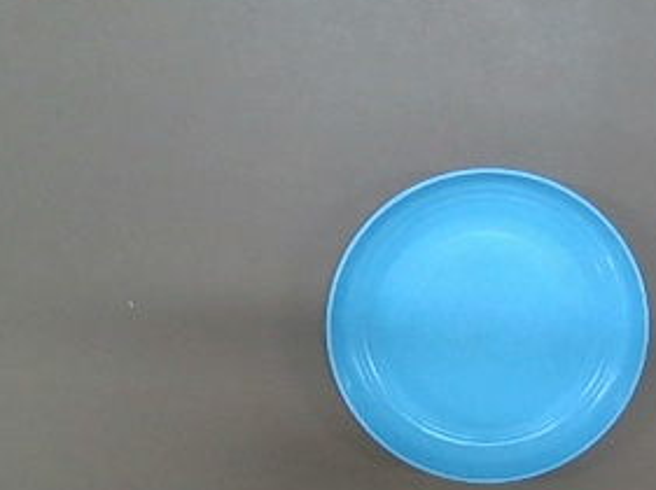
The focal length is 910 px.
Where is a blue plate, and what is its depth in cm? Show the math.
Pixel: (489, 297)
Endpoints: (328, 325), (647, 325)
Size in the image = 647 - 328 = 319 px
True size ≈ 19.6 cm
Depth = focal length · true size / size in the image = 910 · 19.6 / 319 = 55.9 cm
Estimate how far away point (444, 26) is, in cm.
53.9
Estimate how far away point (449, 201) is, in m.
0.549
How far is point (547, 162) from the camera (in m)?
0.555
